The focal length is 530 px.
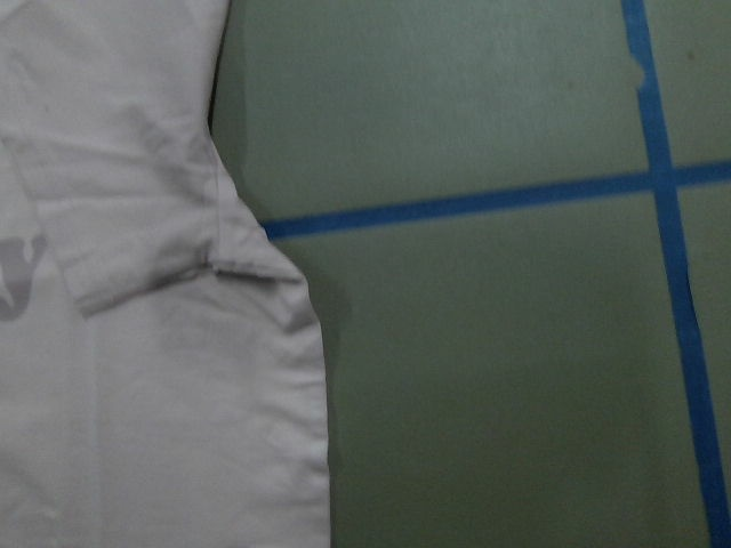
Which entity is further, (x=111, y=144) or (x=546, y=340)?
(x=111, y=144)

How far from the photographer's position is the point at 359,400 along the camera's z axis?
9.71 inches

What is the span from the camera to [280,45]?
0.894 feet

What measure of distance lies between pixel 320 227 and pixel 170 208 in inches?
3.06

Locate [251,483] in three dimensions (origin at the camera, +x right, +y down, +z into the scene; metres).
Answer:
(-0.054, 0.100, 0.249)

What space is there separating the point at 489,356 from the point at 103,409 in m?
0.189

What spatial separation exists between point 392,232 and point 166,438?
0.147 m

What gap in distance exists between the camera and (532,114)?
0.822 ft

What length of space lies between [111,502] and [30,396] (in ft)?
0.225

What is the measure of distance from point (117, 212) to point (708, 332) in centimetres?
28.6

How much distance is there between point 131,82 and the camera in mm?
278

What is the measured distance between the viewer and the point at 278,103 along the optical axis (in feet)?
0.883

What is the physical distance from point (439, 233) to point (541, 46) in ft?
0.339

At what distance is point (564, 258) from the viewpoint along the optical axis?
241 mm

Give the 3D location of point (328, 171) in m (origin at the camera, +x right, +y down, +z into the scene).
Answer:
(-0.019, -0.050, 0.261)

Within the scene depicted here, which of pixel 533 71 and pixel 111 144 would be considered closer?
pixel 533 71

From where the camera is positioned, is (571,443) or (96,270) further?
(96,270)

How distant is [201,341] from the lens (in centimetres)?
25.9

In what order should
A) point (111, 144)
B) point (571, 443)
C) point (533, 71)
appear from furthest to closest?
point (111, 144)
point (533, 71)
point (571, 443)

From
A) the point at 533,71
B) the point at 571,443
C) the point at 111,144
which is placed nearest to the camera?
the point at 571,443

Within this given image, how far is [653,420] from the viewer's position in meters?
0.229

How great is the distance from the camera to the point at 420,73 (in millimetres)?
261

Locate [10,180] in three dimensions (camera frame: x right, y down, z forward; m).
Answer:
(-0.191, -0.049, 0.283)
